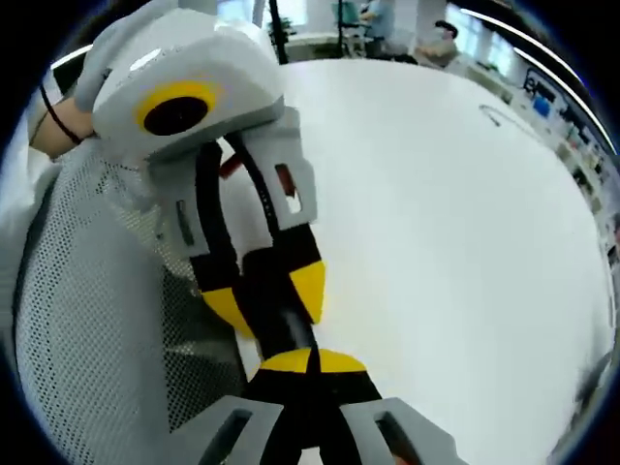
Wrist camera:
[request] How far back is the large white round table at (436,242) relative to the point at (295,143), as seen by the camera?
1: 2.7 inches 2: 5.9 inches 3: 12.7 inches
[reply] 1
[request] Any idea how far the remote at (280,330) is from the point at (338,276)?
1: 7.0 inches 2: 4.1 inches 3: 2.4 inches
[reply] 3
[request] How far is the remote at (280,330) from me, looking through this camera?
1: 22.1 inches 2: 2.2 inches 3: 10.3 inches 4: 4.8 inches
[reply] 4
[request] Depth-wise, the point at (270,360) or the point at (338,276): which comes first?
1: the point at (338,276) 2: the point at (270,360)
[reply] 2
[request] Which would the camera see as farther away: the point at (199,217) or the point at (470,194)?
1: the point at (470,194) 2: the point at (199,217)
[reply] 1
